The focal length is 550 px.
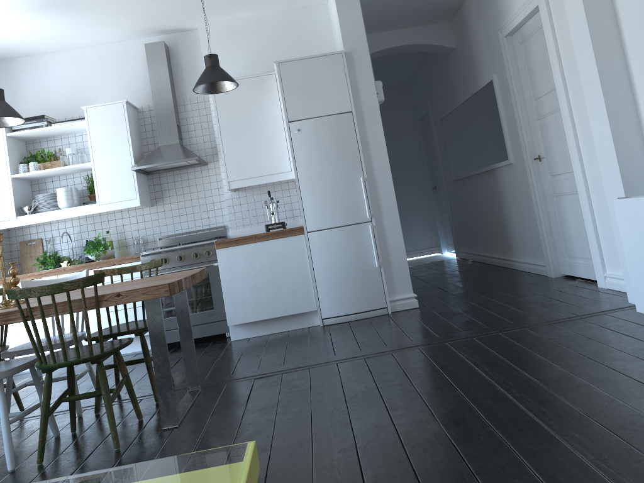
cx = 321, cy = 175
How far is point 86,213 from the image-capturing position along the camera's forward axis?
526 centimetres

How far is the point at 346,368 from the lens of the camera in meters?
3.30

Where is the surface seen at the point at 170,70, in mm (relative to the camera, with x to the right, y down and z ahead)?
(-1561, -1083, 5691)

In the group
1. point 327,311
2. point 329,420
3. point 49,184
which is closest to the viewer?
point 329,420

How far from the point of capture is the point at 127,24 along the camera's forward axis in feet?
17.7

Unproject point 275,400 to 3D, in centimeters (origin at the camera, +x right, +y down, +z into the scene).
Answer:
(-25, 119, 293)

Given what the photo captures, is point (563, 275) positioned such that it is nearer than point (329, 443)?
No

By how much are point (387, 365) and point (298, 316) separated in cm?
173

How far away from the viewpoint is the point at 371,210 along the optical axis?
4.88 meters

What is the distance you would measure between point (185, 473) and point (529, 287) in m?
4.87

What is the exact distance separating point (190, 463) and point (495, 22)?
571 cm

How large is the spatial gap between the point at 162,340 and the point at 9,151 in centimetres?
351

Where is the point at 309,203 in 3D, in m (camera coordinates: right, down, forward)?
(-0.11, 0.25, 4.86)

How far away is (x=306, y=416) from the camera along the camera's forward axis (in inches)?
102

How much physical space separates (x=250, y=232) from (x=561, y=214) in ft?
9.60

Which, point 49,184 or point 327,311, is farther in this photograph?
point 49,184

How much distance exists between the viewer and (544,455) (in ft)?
5.99

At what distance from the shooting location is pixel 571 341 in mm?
3053

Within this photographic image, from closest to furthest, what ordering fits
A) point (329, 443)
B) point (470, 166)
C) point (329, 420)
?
1. point (329, 443)
2. point (329, 420)
3. point (470, 166)

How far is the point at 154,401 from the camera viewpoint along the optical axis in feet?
10.8

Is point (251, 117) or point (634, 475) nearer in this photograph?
point (634, 475)

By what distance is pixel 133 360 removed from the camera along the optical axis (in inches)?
136

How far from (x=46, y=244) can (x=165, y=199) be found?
1239 millimetres
